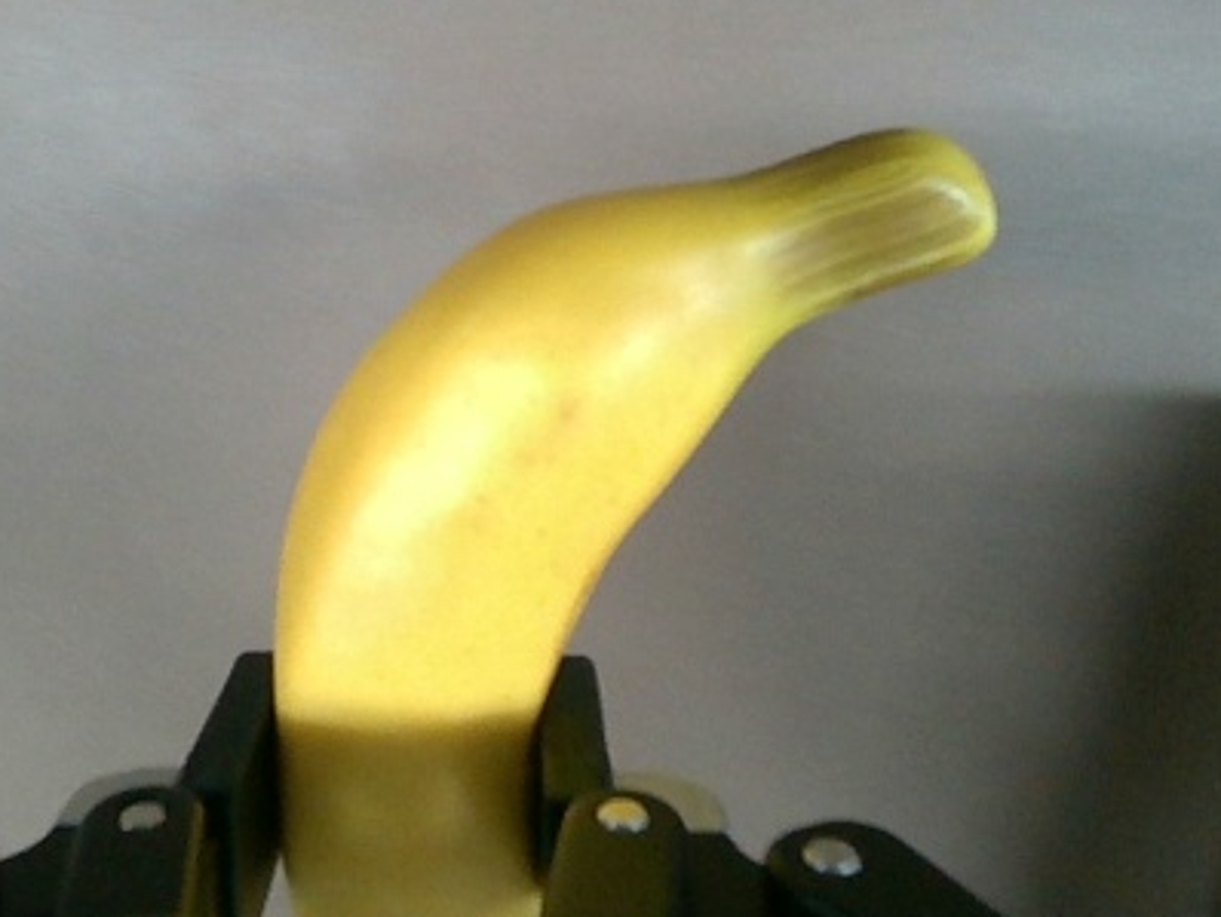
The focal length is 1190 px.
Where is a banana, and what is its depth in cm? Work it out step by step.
Pixel: (526, 409)
Edges: (294, 910), (757, 168)
Span in pixels = √((757 - 294)² + (910 - 168)²) = 875 px
Real span ≈ 10.3 cm
Distance from the camera = focal length × real span / span in pixels = 1190 × 10.3 / 875 = 14.0 cm
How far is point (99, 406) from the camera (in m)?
0.29
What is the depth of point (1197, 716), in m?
0.29
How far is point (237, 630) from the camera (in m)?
0.30
